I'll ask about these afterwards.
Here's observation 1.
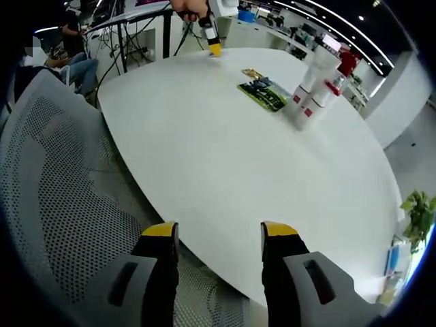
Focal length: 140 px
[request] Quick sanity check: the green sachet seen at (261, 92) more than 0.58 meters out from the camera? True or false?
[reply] False.
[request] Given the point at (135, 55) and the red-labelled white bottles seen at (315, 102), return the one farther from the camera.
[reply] The point at (135, 55).
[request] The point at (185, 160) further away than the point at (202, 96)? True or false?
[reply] False.
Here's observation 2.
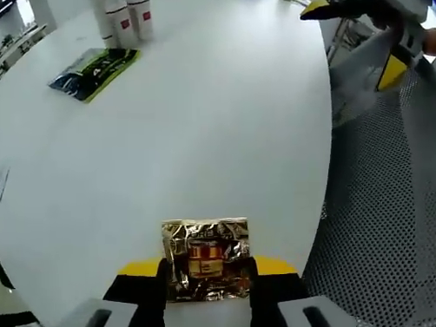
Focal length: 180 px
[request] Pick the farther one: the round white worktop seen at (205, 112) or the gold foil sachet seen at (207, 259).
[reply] The round white worktop.
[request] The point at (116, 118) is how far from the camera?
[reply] 0.157 meters.
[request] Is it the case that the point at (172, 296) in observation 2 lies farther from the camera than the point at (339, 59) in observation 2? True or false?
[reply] False.
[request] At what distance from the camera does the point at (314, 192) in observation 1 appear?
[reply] 0.221 meters.
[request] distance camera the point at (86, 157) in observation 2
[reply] 0.135 meters.
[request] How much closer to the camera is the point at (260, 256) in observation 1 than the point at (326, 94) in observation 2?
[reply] 0.051 meters.
